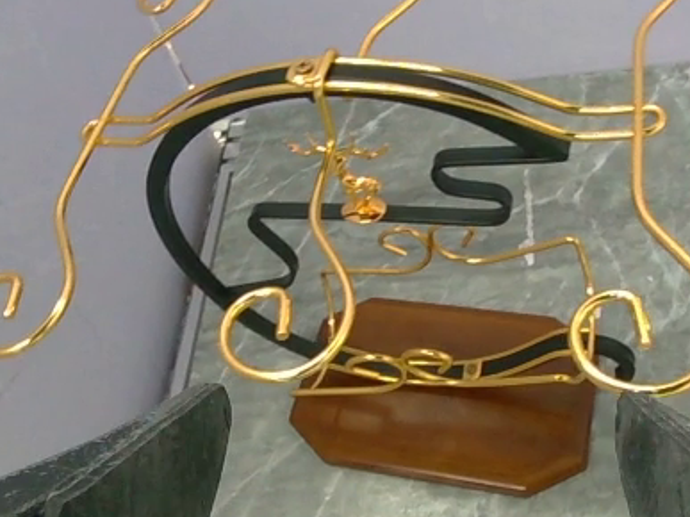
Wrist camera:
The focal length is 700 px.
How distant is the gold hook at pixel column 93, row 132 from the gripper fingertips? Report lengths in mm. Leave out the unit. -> 264
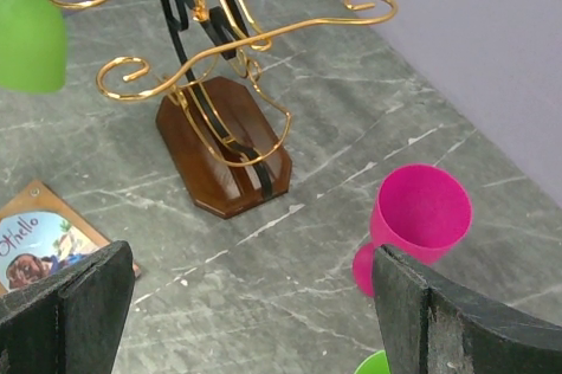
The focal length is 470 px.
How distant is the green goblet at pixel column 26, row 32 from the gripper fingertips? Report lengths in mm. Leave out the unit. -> 432
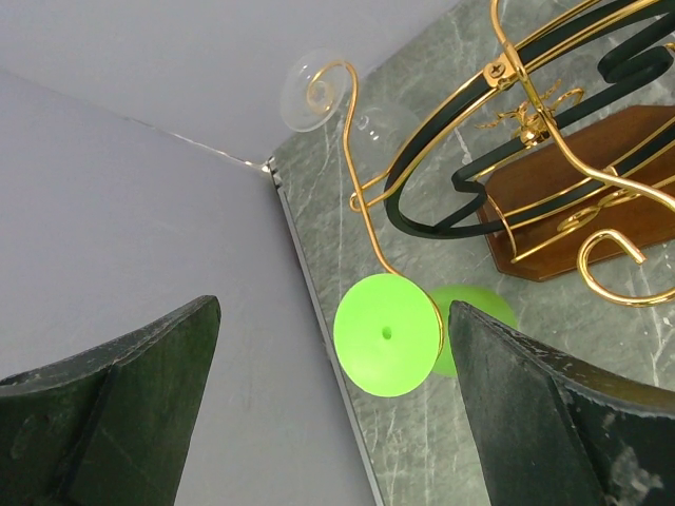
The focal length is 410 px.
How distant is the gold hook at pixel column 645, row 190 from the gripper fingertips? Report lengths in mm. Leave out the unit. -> 146
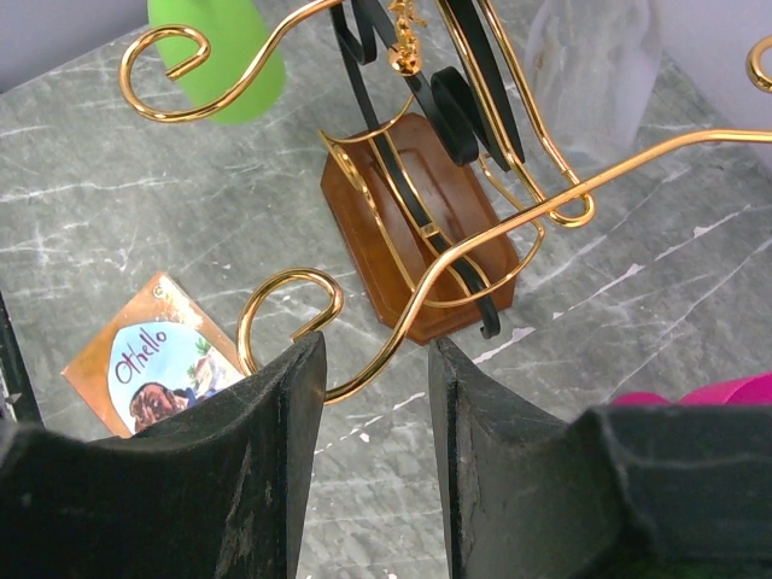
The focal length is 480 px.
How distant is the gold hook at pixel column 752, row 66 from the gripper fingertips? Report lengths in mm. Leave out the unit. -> 173
